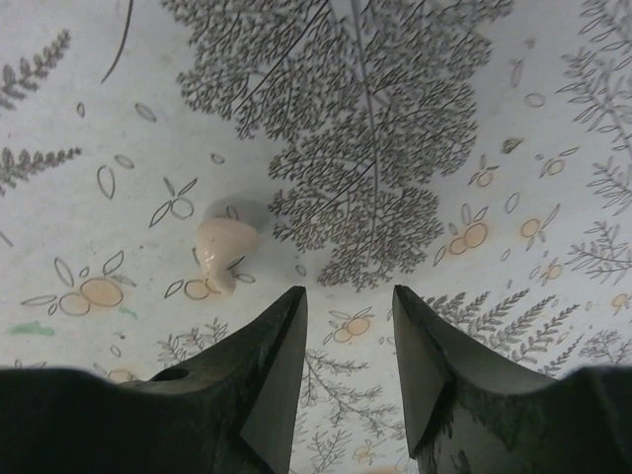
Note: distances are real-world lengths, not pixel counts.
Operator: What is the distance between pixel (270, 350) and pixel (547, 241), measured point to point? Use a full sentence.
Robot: As the crow flies, pixel (270, 350) to pixel (547, 241) is 133 millimetres.
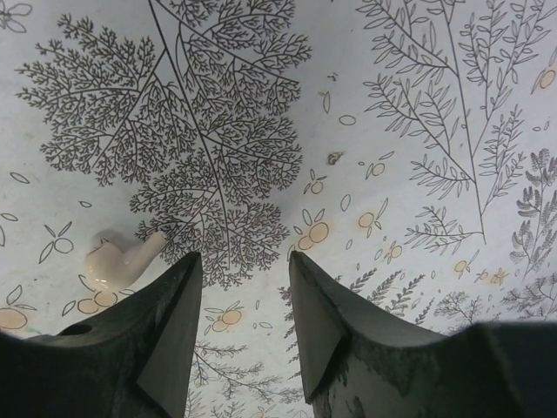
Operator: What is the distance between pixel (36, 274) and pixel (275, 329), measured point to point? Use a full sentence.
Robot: As the crow flies, pixel (36, 274) to pixel (275, 329) is 119 millimetres.
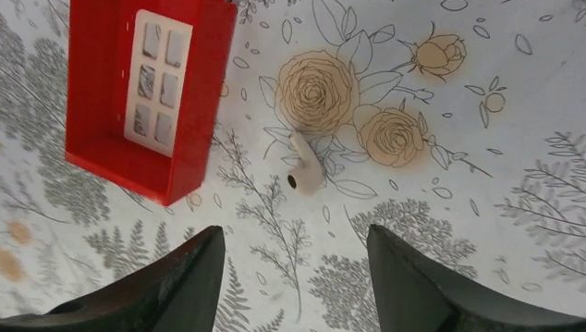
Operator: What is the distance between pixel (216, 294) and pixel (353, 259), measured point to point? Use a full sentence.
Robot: As the crow flies, pixel (216, 294) to pixel (353, 259) is 91 millimetres.
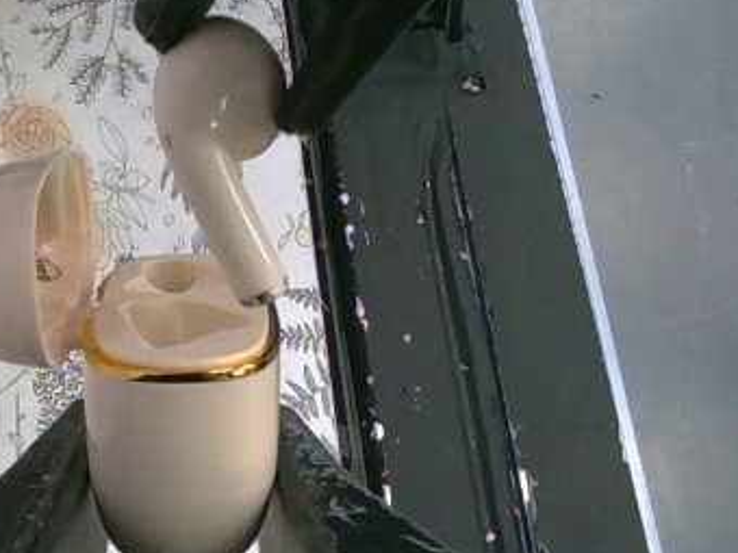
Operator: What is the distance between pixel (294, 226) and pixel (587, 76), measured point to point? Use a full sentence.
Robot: As the crow flies, pixel (294, 226) to pixel (587, 76) is 200 millimetres.
